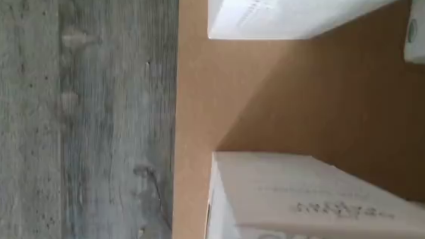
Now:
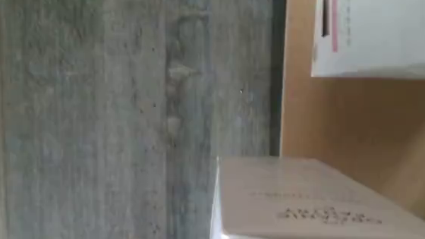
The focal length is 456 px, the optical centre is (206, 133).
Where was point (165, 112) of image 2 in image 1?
[58, 86]
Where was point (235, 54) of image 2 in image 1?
[140, 20]
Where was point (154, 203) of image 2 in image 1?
[47, 192]
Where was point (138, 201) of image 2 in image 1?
[28, 189]
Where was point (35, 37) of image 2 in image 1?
out of view
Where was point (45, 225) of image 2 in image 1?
out of view
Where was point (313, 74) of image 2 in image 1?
[210, 35]
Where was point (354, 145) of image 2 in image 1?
[259, 119]
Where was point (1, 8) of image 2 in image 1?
out of view
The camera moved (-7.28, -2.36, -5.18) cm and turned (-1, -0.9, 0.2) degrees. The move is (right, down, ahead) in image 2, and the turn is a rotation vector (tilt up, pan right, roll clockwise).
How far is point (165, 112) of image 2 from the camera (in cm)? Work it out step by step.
In image 1: (58, 86)
Lens distortion: small
Without the rotation = (58, 86) rotated by (1, 0.9, -0.2) degrees = (65, 79)
Parallax in x = 65 - 165 = -100 px
Pixels from centre = 65 - 206 = -141 px
Depth = (focal length * move right - pixels from centre * move ahead) / parallax = (456 * (-7.28) - (-141) * (-5.18)) / (-100) = (-3319.68 - 730.38) / (-100) = -4050.06 / (-100) = 40.5 cm
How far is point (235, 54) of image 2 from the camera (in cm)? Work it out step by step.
In image 1: (140, 20)
Lens distortion: small
Without the rotation = (140, 20) rotated by (1, 0.9, -0.2) degrees = (147, 12)
Parallax in x = 147 - 235 = -88 px
Pixels from centre = 147 - 206 = -59 px
Depth = (focal length * move right - pixels from centre * move ahead) / parallax = (456 * (-7.28) - (-59) * (-5.18)) / (-88) = (-3319.68 - 305.62) / (-88) = -3625.3 / (-88) = 41.2 cm
